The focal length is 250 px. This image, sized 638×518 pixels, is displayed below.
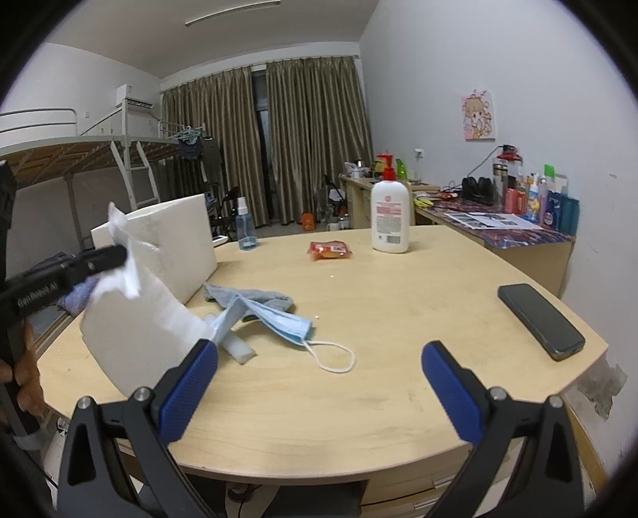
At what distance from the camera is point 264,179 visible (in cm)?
366.3

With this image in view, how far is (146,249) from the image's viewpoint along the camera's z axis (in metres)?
0.298

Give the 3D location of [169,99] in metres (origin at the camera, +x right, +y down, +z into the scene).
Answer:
(-2.532, -2.904, 2.773)

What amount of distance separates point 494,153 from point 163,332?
4.968 feet

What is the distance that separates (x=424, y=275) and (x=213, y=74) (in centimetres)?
436.8

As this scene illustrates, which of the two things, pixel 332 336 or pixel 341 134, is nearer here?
pixel 332 336

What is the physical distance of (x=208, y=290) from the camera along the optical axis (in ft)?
1.137

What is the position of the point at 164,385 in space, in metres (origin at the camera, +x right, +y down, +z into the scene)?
(-0.056, 0.041, 0.068)

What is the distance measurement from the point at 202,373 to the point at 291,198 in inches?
147.61

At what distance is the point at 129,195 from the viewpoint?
1369 mm

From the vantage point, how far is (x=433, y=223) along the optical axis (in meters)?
0.861

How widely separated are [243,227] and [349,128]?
346.0 cm

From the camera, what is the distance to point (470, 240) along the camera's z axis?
0.537m

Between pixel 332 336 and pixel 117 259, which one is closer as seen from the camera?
pixel 117 259

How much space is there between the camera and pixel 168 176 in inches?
131.60

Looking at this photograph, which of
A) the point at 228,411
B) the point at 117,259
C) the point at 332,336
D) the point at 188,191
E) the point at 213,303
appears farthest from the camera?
the point at 188,191

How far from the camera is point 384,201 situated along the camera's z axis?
17.67 inches

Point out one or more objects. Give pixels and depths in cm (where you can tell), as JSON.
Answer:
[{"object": "grey cloth", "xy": [259, 297]}, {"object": "blue face mask", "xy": [274, 319], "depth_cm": 27.5}, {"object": "desk", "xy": [399, 319], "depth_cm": 29.1}]
